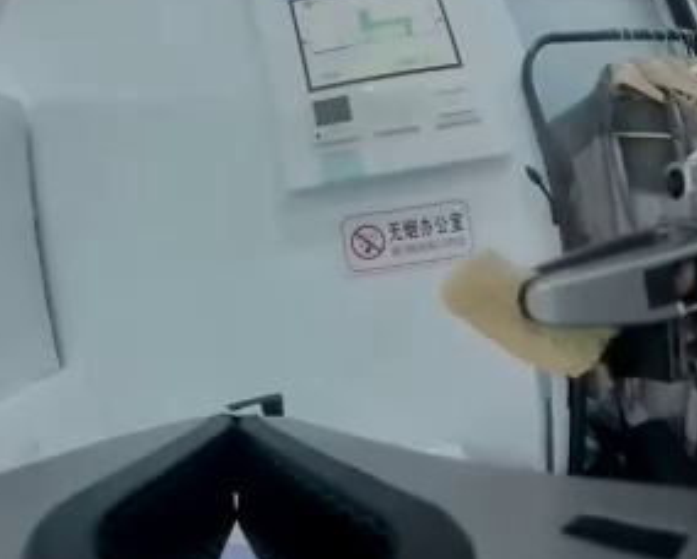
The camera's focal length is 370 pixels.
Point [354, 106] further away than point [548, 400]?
no
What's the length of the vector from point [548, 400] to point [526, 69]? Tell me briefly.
~653 millimeters
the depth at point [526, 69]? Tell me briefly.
Roughly 659 millimeters.
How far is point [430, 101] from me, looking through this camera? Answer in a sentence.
The depth is 659 millimeters.
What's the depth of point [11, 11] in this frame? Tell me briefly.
566 millimeters from the camera.
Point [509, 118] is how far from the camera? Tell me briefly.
Looks like 676 millimeters.
